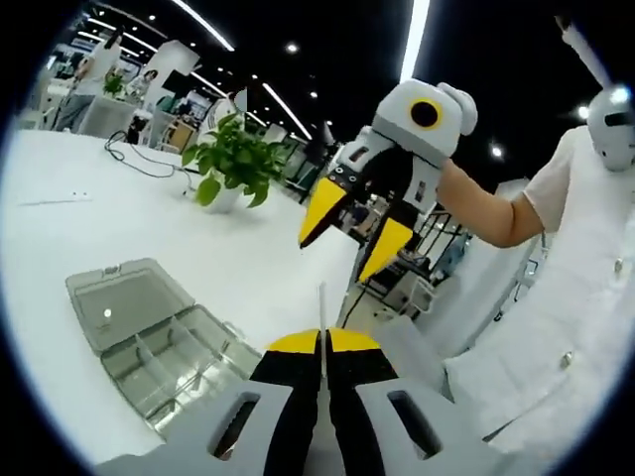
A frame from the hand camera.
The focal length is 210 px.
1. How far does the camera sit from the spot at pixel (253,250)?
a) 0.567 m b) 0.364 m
a) 0.567 m
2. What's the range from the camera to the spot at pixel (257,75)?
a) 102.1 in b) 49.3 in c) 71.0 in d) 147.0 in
d) 147.0 in
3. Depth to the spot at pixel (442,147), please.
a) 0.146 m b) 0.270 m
a) 0.146 m
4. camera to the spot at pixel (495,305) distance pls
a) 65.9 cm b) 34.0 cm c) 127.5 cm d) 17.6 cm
c) 127.5 cm
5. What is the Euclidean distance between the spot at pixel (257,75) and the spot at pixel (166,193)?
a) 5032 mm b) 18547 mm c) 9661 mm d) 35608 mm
a) 5032 mm
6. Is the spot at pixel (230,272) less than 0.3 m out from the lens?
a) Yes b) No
b) No
